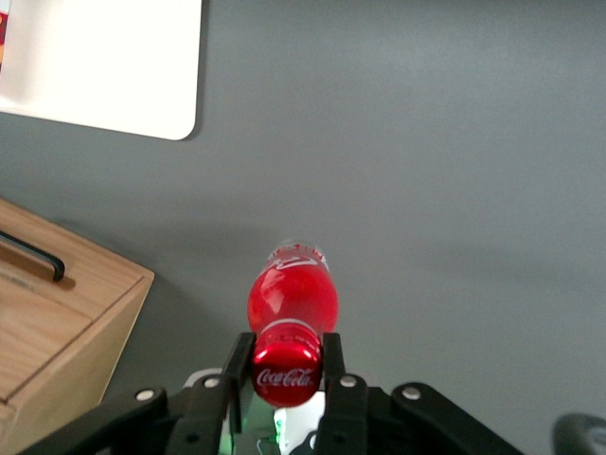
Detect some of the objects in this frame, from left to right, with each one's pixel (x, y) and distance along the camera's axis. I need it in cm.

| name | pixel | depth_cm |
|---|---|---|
| wooden drawer box | [62, 342] | 43.1 |
| white tray | [122, 65] | 54.1 |

